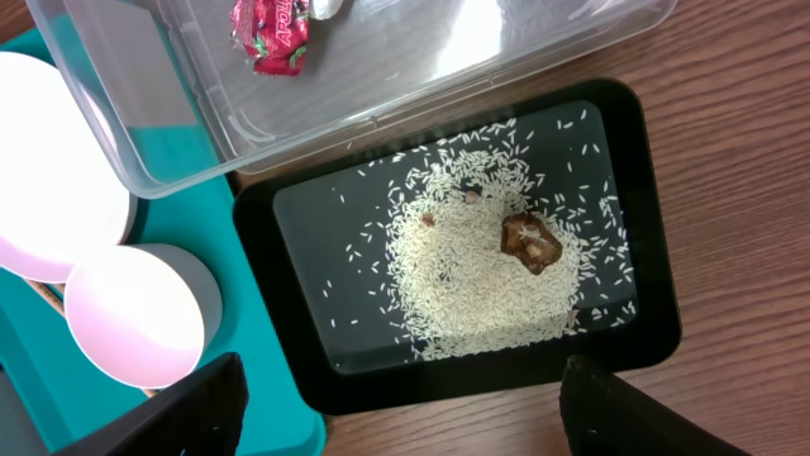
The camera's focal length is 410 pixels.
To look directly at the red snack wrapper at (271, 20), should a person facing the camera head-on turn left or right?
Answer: Right.
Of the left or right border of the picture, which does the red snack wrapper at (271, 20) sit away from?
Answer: Right.
